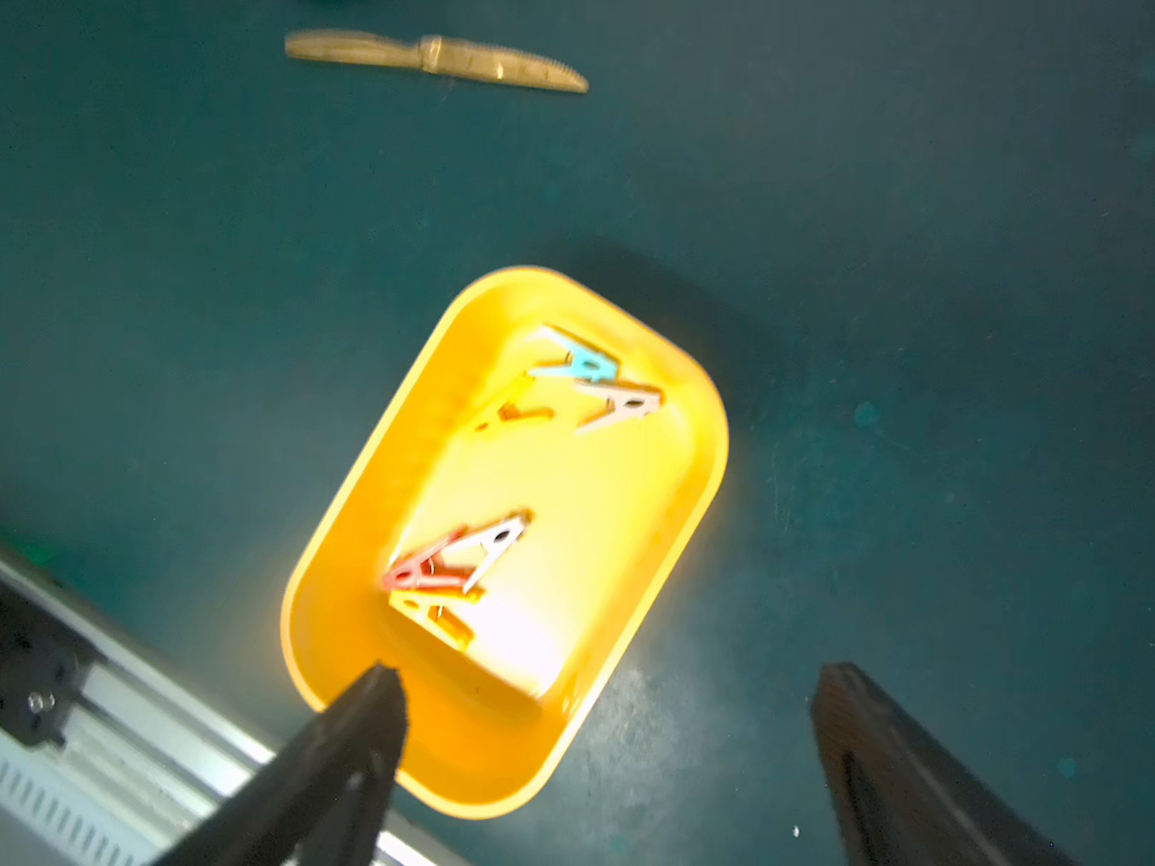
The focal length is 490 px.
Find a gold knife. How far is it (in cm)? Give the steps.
Location: (439, 55)
Edge pixels: (287, 37), (578, 73)
Apparent size = √((578 - 287)² + (73 - 37)²) = 293 px
Actual size ≈ 22.4 cm
Distance = focal length × actual size / apparent size = 490 × 22.4 / 293 = 37.5 cm
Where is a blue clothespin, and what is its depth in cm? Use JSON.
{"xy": [588, 365], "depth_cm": 31.6}
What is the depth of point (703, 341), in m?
0.314
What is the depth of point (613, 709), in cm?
30.0
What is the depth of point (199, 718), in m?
0.328
